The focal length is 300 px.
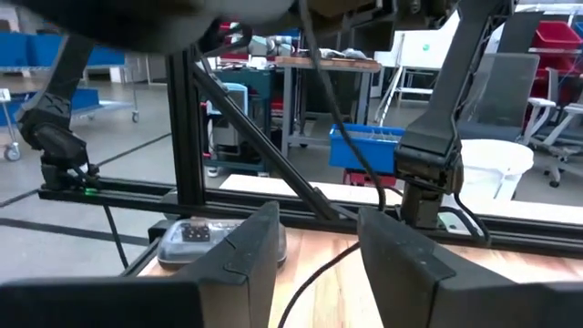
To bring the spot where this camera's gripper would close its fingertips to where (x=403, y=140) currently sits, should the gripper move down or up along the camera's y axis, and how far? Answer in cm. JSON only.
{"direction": "up", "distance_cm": 5.3}

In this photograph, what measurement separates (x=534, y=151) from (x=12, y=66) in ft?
16.638

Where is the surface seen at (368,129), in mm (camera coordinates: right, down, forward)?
(520, -245, 2030)

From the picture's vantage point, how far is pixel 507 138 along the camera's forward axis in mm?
2172

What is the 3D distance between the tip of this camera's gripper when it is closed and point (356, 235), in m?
0.356

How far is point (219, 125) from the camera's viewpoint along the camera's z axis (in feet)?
7.852

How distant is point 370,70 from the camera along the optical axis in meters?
2.013

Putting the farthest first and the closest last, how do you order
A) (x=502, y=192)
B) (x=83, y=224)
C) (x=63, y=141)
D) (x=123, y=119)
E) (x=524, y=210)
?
1. (x=123, y=119)
2. (x=83, y=224)
3. (x=502, y=192)
4. (x=524, y=210)
5. (x=63, y=141)

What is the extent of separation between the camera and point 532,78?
2230mm

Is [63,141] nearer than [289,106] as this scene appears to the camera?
Yes

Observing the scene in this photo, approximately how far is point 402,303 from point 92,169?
62.4 centimetres

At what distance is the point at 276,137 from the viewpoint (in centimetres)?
258.3

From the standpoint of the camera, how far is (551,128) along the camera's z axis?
266.8 cm

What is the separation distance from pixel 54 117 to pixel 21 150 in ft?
11.029

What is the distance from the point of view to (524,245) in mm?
417

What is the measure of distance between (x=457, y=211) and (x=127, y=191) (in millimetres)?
543

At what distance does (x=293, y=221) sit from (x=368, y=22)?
30.2 centimetres

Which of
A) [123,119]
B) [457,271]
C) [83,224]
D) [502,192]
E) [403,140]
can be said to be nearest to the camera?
[457,271]

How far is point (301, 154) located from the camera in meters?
3.060

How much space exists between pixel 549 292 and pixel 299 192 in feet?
1.323

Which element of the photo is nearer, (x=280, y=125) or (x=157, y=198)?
(x=157, y=198)

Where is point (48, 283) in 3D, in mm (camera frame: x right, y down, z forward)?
(-29, 14, 34)

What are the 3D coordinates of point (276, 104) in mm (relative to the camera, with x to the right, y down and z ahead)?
(-141, -522, 2520)

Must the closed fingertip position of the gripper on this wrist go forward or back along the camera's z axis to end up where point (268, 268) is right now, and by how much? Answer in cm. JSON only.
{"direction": "back", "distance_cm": 2.9}

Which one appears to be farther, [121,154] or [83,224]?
[121,154]

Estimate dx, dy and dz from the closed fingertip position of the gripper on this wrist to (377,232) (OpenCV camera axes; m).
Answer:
(0.014, 0.001, -0.023)

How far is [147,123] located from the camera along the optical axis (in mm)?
4018
